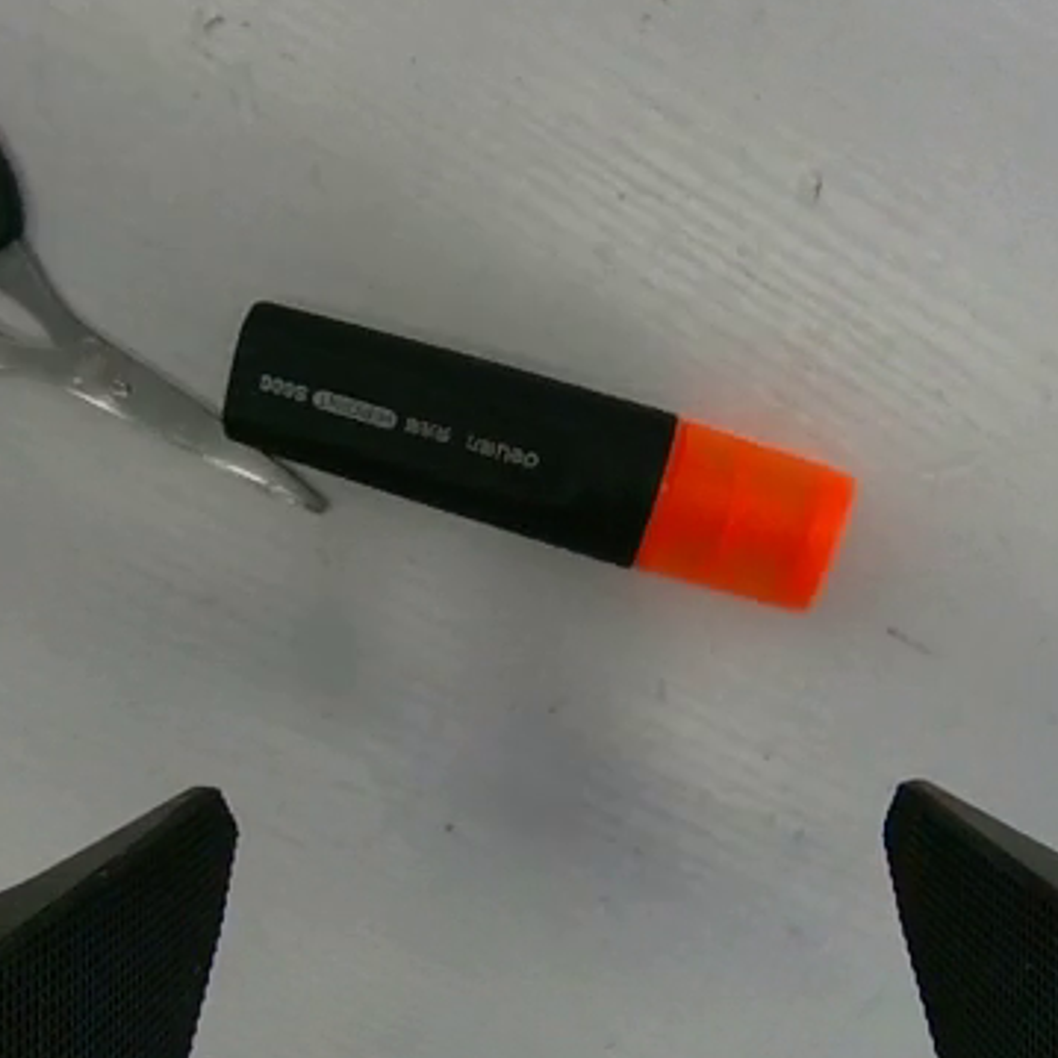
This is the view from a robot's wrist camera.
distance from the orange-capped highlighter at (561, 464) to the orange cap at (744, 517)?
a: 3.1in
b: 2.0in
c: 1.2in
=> c: 1.2in
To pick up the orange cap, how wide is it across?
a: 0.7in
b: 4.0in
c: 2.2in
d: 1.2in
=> d: 1.2in
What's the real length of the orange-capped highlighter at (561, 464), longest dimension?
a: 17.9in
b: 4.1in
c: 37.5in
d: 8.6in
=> b: 4.1in
